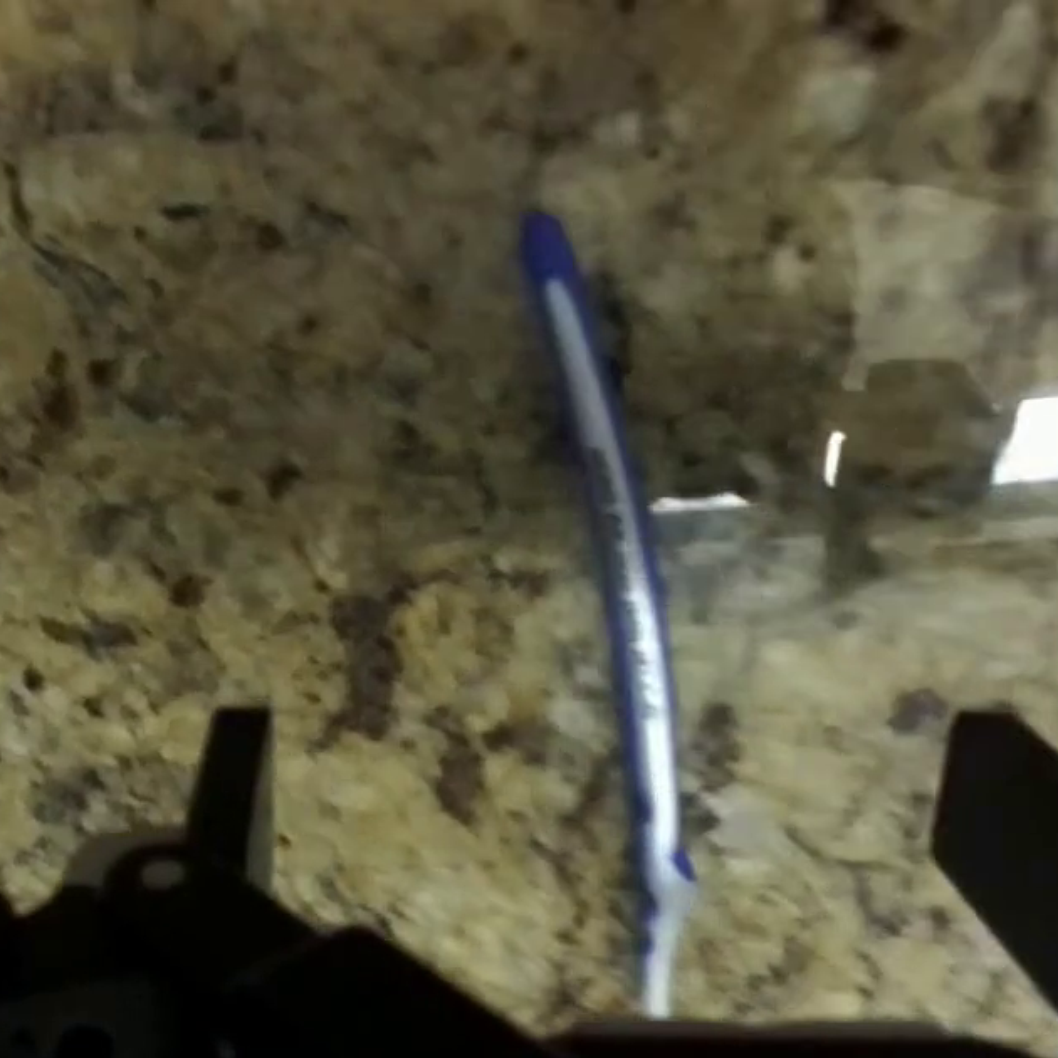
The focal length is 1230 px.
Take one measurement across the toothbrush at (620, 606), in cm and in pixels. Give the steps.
Actual size ≈ 12.8 cm
Opposite edges: (558, 221), (676, 949)
Size in pixels = √((676 - 558)² + (949 - 221)²) = 738 px
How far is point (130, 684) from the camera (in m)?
0.234
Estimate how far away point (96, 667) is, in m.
0.233
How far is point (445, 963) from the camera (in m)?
0.245
